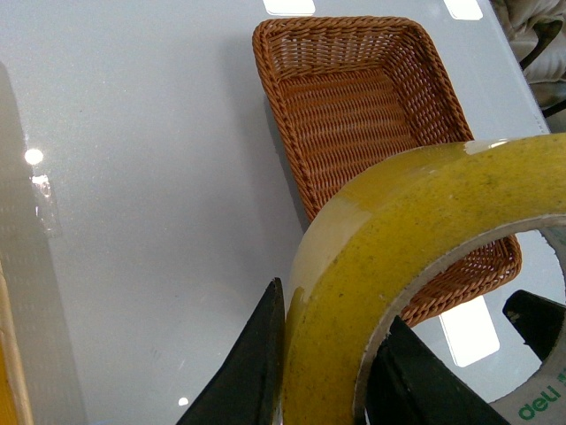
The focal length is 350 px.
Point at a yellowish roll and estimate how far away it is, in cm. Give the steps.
Location: (416, 221)
Edges: (283, 365), (526, 138)
Size in the image = sqrt((526 - 283)^2 + (365 - 138)^2) = 333 px
Real size ≈ 6.4 cm
Distance = focal length * real size / size in the image = 350 * 6.4 / 333 = 6.7 cm
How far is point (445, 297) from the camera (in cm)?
35.5
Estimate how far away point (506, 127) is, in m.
0.552
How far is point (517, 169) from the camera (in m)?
0.065
